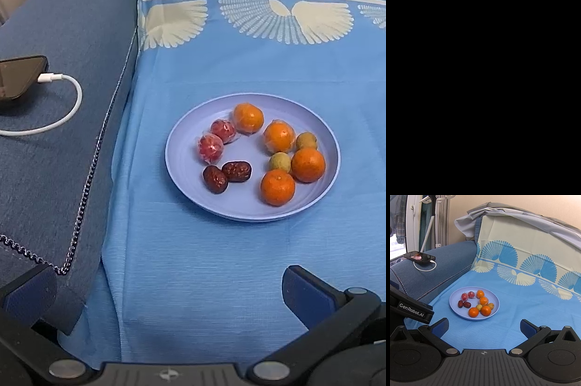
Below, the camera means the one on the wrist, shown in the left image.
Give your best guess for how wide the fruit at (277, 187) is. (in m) 0.037 meters.
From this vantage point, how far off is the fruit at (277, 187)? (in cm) 34.0 centimeters.
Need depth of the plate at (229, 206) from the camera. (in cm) 36.2 centimeters.
